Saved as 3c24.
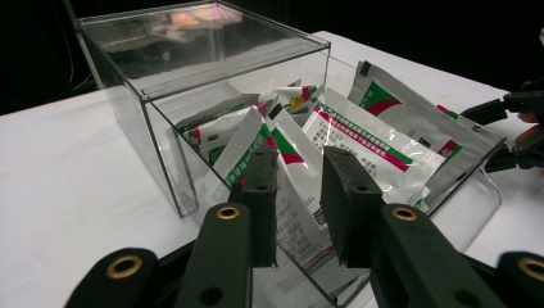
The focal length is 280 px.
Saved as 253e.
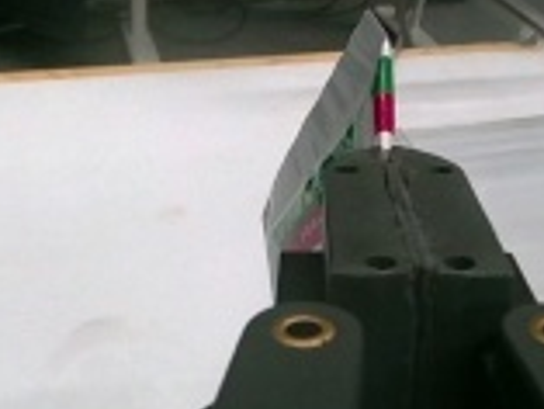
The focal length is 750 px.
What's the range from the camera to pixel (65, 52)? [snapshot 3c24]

148.0 cm from the camera.

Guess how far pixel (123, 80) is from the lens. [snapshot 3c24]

I'd estimate 17.3 cm.

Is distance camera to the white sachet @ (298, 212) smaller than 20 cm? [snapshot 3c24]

Yes

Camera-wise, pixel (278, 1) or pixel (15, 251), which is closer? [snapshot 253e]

It's pixel (15, 251).

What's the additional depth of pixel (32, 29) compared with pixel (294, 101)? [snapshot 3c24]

Pixel (32, 29) is 88.9 cm farther back.

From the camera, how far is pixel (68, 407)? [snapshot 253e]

I'd say 24.5 cm.

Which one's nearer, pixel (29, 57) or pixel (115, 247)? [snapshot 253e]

Pixel (115, 247) is in front.

